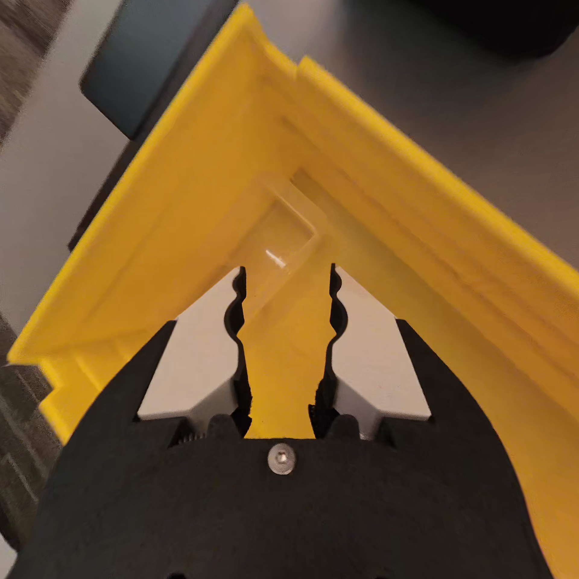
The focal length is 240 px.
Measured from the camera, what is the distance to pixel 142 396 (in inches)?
2.61

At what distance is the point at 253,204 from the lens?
0.600 feet

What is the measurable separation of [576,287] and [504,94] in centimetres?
16.1

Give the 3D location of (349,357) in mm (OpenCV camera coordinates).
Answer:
(19, 22, 77)

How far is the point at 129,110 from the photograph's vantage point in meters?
0.236

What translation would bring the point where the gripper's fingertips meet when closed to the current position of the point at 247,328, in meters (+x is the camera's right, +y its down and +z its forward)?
(-0.036, 0.048, 0.056)

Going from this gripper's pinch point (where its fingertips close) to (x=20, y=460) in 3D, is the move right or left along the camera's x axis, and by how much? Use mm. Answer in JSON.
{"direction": "left", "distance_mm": 1633}

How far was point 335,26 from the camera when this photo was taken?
0.596ft

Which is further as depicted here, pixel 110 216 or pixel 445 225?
pixel 110 216

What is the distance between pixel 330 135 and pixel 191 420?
12.2cm

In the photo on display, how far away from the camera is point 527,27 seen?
5.24 inches

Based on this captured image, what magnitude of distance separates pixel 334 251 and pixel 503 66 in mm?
154

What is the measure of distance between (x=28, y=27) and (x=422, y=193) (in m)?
2.321

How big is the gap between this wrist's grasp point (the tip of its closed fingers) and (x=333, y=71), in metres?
0.157

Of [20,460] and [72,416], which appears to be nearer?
[72,416]

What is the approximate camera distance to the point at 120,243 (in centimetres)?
13.0

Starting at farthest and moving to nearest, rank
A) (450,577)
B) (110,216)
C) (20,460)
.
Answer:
(20,460)
(110,216)
(450,577)

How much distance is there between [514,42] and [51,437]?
7.137 ft

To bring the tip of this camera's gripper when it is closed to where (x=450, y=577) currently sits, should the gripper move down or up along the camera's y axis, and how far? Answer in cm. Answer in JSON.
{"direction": "down", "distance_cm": 5.8}

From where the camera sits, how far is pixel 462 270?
0.369ft

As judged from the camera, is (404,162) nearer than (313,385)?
Yes

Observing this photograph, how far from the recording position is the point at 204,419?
0.065 meters

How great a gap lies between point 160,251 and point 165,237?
1.1 cm

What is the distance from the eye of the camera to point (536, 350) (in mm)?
116

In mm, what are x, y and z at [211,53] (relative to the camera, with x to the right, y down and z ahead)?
(-31, -94, 97)

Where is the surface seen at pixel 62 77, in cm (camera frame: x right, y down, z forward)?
(-24.2, -22.6, 25.9)

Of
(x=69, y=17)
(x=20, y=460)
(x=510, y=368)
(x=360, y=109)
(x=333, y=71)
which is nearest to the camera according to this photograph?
(x=360, y=109)
